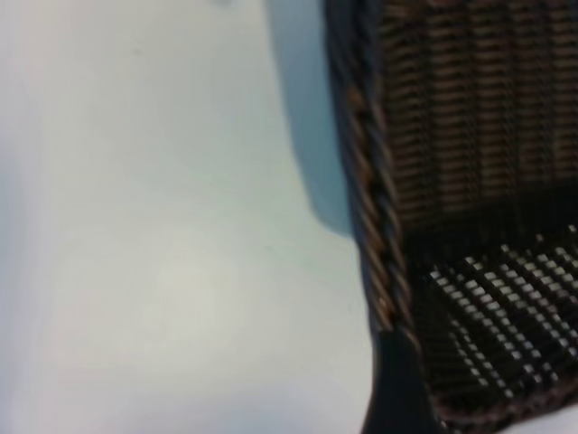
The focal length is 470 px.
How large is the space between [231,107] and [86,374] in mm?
171

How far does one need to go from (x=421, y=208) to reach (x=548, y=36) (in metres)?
0.12

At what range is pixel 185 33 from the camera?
8.43 inches

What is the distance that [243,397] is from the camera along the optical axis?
0.975ft

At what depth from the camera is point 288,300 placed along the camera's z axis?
0.28m

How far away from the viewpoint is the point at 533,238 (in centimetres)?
30.1

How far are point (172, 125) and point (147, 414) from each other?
177 mm

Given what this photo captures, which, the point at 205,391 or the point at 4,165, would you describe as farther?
the point at 205,391

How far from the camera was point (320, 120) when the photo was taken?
24.5cm

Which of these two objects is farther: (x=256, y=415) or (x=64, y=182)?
(x=256, y=415)

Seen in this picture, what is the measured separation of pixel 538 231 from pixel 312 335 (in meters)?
0.16

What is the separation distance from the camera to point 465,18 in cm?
24.2

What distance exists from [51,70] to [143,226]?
83mm

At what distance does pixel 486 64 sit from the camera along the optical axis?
25.4 cm

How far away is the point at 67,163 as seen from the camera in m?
0.22

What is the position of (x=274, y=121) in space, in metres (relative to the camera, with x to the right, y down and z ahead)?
(-0.011, -0.043, 0.239)

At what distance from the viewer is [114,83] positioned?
215 millimetres

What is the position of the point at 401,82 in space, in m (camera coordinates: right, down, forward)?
(0.056, -0.065, 0.246)

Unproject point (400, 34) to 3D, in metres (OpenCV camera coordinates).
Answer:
(0.053, -0.086, 0.237)

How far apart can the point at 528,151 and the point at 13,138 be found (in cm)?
27.4
